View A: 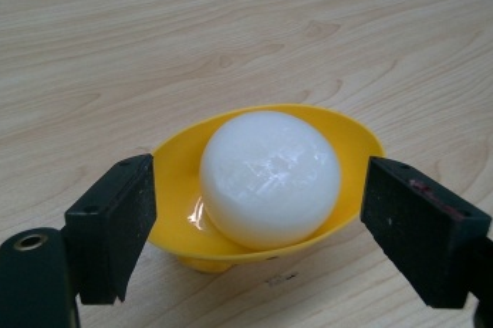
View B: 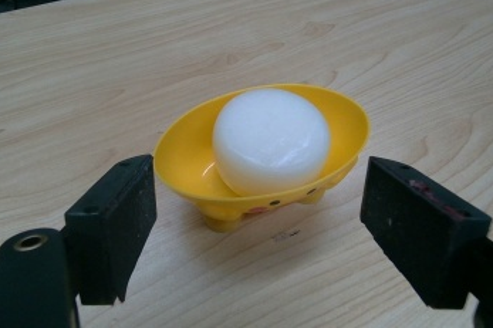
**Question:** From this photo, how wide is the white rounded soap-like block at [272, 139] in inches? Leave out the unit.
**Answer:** 2.5

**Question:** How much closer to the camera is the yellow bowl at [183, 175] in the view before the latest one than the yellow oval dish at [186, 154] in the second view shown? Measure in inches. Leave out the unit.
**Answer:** 1.0

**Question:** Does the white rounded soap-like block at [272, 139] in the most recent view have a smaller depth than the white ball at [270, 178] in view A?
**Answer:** No.

